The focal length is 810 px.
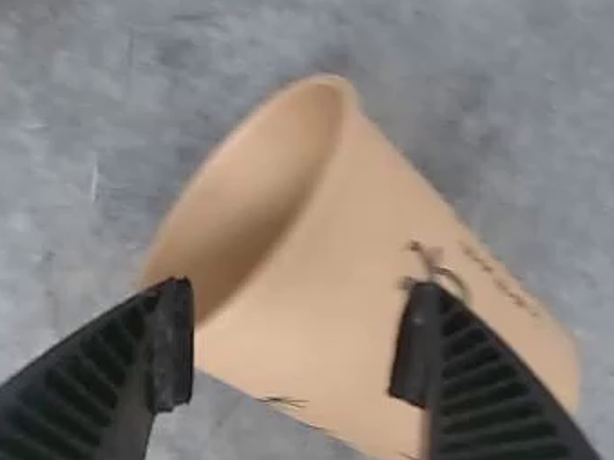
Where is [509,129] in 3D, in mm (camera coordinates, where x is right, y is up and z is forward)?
(57, 28, 233)

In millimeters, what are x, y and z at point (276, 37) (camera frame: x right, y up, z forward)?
(-8, 52, 216)

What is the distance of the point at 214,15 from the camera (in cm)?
21.2

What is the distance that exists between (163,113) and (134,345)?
0.112m

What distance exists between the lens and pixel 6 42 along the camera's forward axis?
204mm

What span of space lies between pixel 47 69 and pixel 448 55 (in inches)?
4.25

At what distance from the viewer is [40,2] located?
0.203 meters

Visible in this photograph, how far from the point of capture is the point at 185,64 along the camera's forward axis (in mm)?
213

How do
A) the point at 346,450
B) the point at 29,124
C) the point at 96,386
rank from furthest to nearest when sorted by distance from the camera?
the point at 346,450 → the point at 29,124 → the point at 96,386

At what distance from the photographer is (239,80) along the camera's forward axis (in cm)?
21.7

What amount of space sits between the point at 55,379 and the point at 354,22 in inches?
5.67

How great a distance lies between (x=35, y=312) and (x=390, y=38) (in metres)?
0.122

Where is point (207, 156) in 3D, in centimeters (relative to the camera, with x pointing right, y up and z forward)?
(-2.7, 2.0, 22.0)

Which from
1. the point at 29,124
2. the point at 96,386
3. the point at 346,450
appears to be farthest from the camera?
the point at 346,450

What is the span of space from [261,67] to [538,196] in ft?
0.289

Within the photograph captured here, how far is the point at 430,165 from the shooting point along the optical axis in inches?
9.10

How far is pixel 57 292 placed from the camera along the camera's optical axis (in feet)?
0.724

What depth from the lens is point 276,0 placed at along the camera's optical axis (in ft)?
0.701

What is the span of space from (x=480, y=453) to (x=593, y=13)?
169mm

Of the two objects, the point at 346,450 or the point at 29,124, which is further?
the point at 346,450

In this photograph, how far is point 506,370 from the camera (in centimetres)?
11.2

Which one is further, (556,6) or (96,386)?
(556,6)
